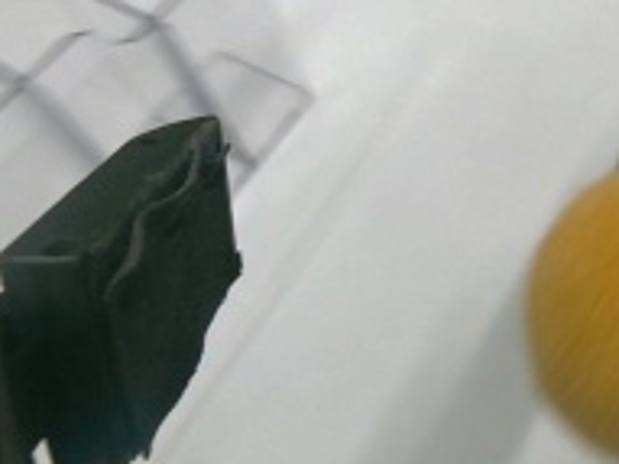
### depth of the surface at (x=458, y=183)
26.6cm

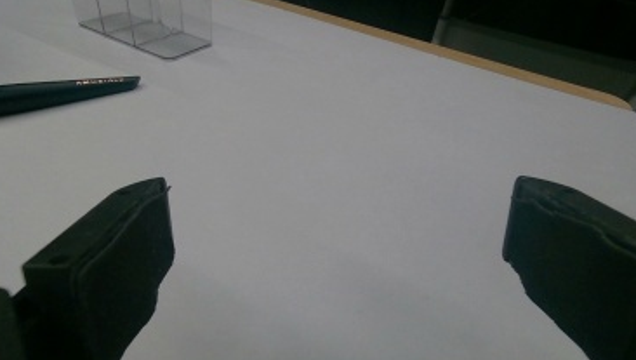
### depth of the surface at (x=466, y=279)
19.0cm

